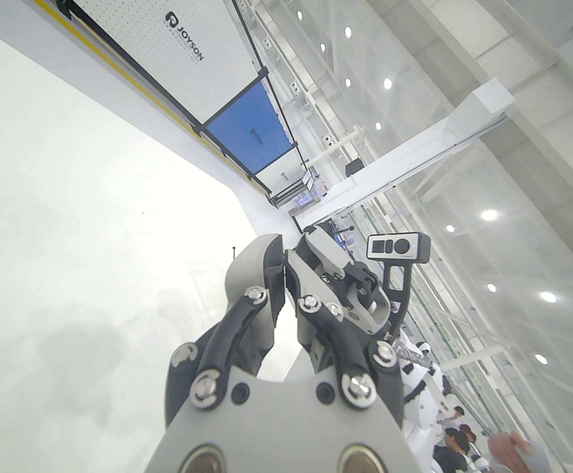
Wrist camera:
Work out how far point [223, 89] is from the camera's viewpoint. Point [223, 89] sits about 1.91 m away.
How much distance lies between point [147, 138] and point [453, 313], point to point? Approximately 5.95 m.
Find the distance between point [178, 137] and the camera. 1.86 m or so.
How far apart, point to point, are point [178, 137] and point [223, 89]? Looks like 0.63 m.
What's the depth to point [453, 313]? Somewhere near 4.42 m.
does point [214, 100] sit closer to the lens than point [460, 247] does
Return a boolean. true
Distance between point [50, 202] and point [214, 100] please Somewhere around 2.30 m.
